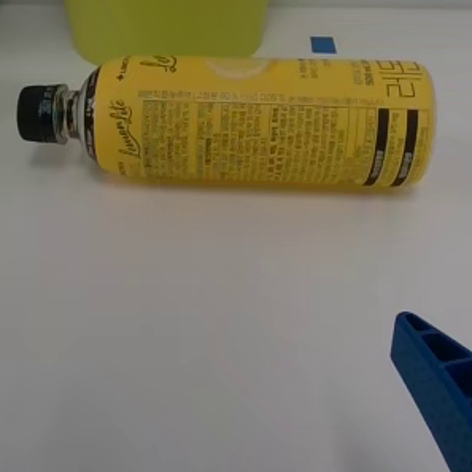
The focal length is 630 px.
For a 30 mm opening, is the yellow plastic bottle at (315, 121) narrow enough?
no
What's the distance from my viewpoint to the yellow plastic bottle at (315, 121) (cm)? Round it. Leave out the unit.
29
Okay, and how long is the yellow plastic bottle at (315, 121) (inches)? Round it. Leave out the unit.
8
